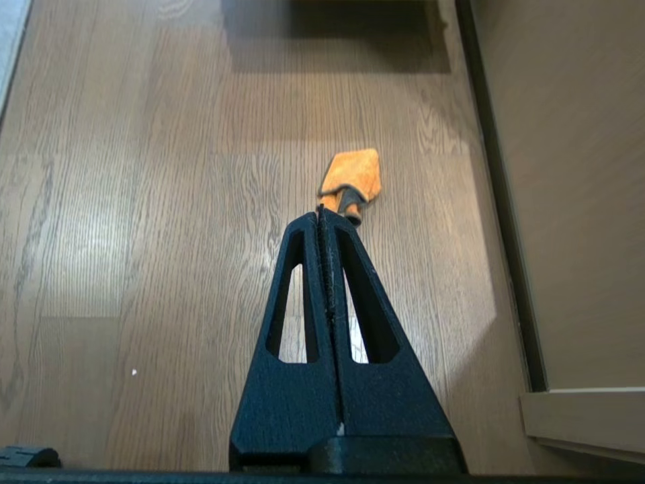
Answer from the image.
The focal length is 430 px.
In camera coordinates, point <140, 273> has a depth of 672 mm.
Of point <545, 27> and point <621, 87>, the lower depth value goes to point <621, 87>.
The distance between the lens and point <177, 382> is 622 mm.
